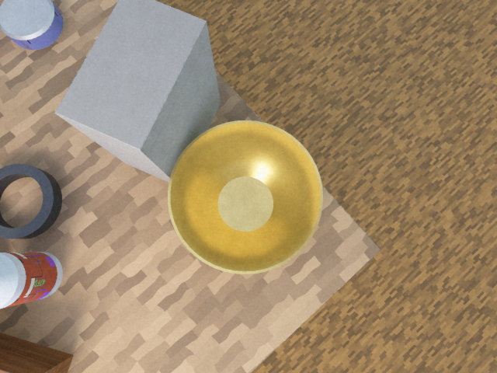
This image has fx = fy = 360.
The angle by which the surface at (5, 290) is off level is 56°.
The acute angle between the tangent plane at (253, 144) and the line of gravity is 31°.
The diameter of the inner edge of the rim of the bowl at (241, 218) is 0.181 meters.
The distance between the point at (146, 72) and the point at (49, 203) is 0.271 meters.
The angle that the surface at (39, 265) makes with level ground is 90°.
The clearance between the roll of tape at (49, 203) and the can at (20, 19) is 0.187 meters.
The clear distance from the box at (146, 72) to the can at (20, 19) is 0.187 meters.
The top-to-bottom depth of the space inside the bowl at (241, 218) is 0.088 meters.
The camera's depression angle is 80°.
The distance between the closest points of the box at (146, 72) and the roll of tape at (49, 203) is 0.100 meters.
